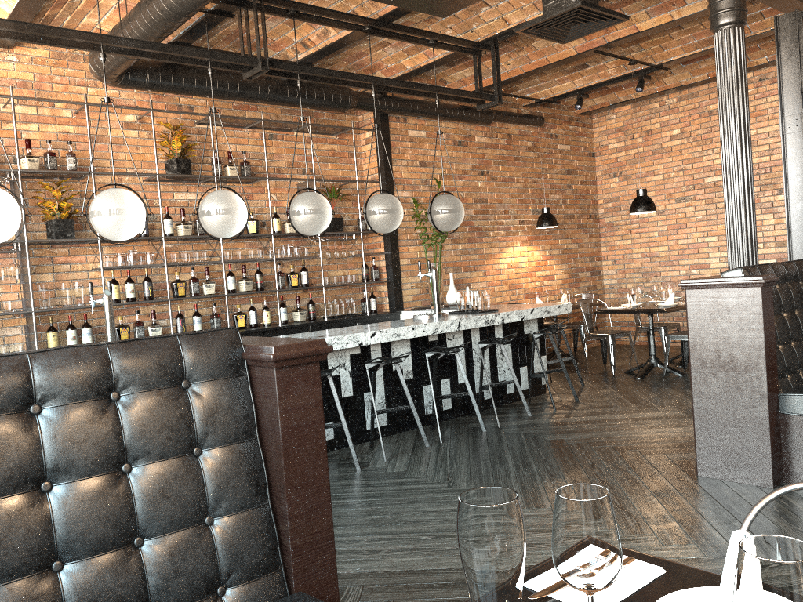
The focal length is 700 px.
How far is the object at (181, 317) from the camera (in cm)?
655.3
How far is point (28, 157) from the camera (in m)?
5.723
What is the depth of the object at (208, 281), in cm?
675.2
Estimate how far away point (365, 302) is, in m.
7.946
